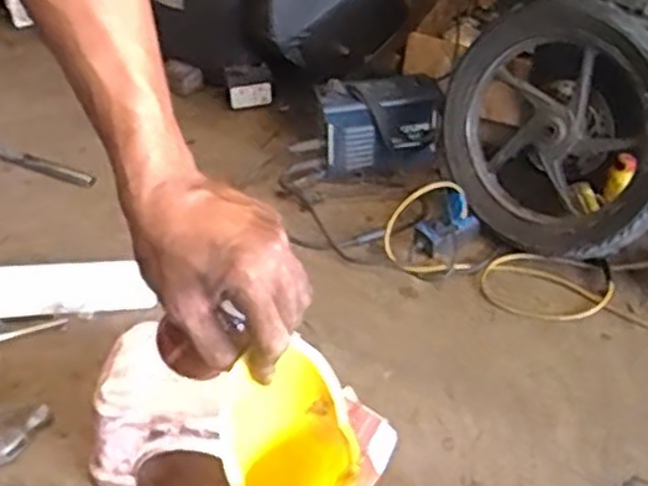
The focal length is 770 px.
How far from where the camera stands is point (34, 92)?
2224 mm

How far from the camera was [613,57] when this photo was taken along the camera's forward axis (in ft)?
4.185

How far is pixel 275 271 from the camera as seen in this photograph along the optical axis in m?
0.472

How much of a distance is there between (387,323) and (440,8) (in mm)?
903

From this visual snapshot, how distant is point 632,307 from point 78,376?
97.0 cm

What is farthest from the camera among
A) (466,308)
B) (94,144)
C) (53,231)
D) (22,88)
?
(22,88)

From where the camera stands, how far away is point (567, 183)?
4.994 ft

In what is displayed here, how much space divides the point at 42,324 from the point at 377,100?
78.7cm

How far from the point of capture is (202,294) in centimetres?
46.5

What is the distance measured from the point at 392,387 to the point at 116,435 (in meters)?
0.421

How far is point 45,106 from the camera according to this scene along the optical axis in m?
2.171

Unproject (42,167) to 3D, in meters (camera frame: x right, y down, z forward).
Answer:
(-0.623, -0.178, 1.821)

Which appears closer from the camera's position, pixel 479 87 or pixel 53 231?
pixel 479 87

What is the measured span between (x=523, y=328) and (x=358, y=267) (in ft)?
1.118

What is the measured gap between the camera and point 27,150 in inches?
74.88

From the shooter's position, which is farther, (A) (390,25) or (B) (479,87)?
(A) (390,25)

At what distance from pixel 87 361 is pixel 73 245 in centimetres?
31.4

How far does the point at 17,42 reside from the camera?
2.428m

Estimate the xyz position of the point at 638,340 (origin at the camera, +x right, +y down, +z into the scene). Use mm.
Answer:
(562, 175, 1349)

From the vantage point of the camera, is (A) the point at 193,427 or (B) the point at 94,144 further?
(B) the point at 94,144

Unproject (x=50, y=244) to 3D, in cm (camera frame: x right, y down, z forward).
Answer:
(-53.1, -0.6, 161.7)

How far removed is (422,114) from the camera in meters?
1.703

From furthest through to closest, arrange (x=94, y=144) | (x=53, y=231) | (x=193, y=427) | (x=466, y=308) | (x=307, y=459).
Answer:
(x=94, y=144)
(x=53, y=231)
(x=466, y=308)
(x=193, y=427)
(x=307, y=459)
